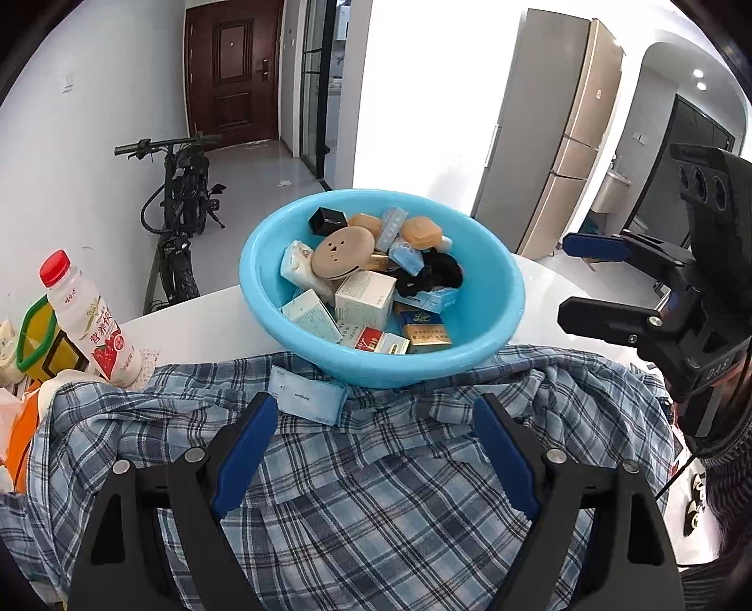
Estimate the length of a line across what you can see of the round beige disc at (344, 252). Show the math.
Actual size: about 8.2 cm
Edge pixels: (311, 266), (374, 240)
Size in pixels = sqrt((374 - 311)^2 + (266 - 240)^2) = 68 px
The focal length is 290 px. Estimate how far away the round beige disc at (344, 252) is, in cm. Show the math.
Distance from the camera = focal length * actual size / size in pixels = 290 * 8.2 / 68 = 35.0 cm
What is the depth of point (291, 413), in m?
0.269
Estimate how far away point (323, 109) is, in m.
1.898
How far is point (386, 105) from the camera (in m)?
1.166
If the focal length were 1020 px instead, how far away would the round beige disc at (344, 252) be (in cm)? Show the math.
Distance from the camera = focal length * actual size / size in pixels = 1020 * 8.2 / 68 = 123.0 cm
